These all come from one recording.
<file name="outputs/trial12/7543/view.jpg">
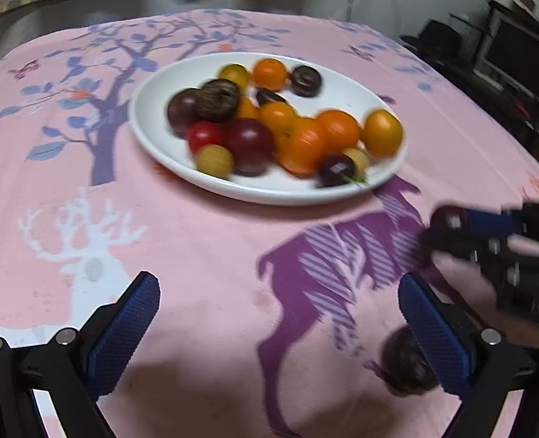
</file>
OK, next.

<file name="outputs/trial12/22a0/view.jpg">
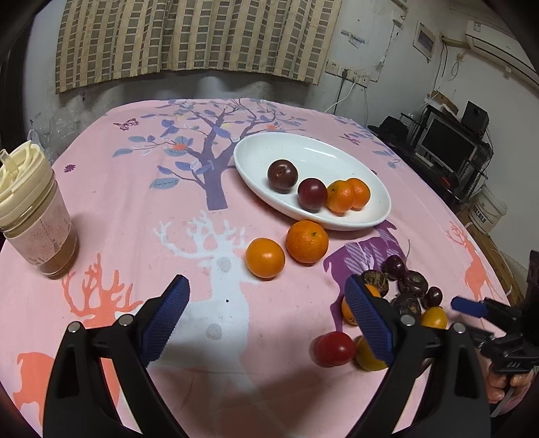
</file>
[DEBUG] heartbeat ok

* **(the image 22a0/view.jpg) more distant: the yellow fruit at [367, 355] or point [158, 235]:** point [158, 235]
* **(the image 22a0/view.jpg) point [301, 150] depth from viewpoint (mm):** 385
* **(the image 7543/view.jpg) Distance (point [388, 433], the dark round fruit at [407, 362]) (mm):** 44
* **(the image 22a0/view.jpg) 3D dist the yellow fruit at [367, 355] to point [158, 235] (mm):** 226
